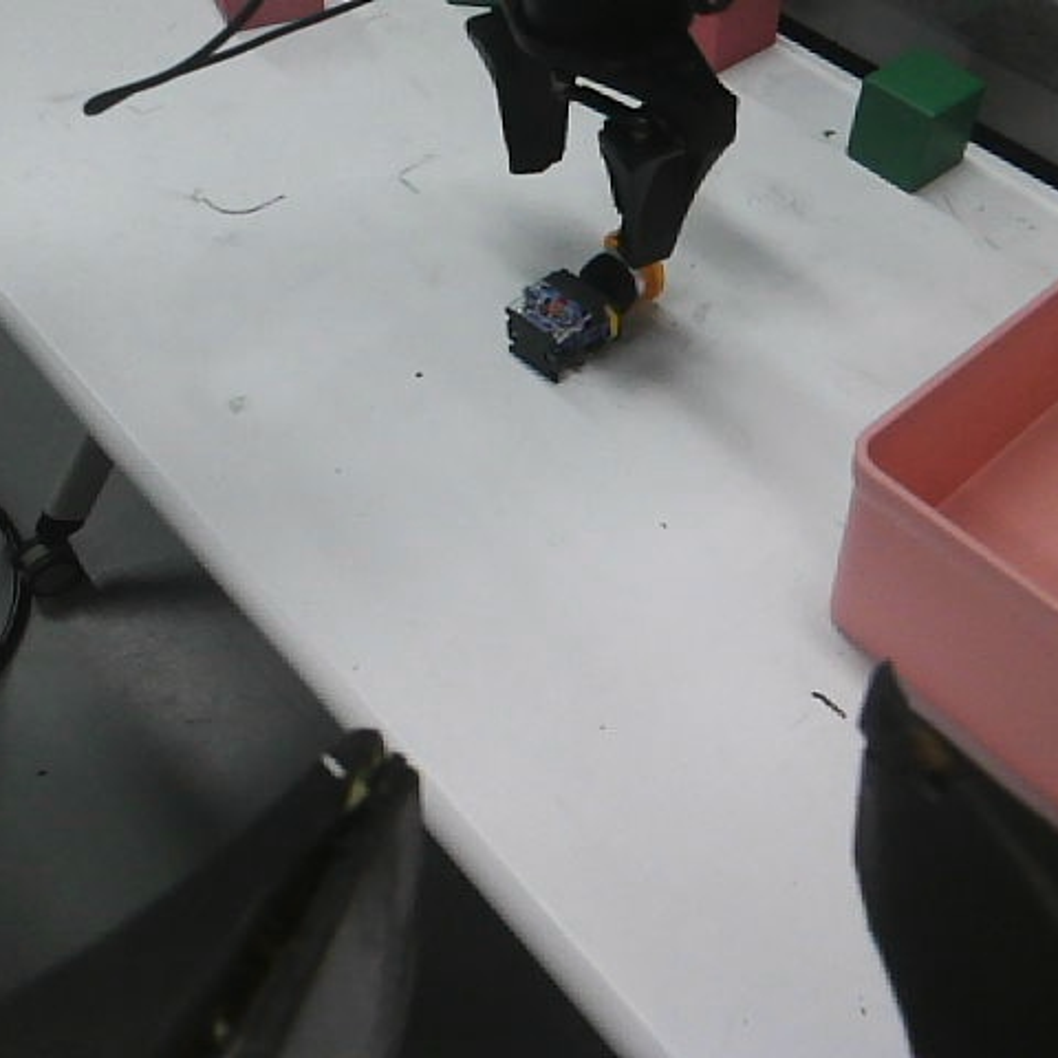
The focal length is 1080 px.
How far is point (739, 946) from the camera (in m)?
0.36
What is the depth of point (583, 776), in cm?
39.2
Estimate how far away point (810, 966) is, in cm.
35.7
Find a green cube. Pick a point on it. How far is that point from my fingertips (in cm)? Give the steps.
Where the fingertips would meet: pixel (638, 801), depth ~ 11.7 cm
Green cube: pixel (918, 104), depth ~ 56.9 cm
Ahead = object depth - fingertip depth = 56.9 - 11.7 = 45.2 cm
Right of the fingertips ~ 15.7 cm
Down from the fingertips ~ -23.9 cm
Straight-line distance = sqrt(ahead**2 + right**2 + down**2) = sqrt(45.2**2 + 15.7**2 + (-23.9)**2) = 53.5 cm
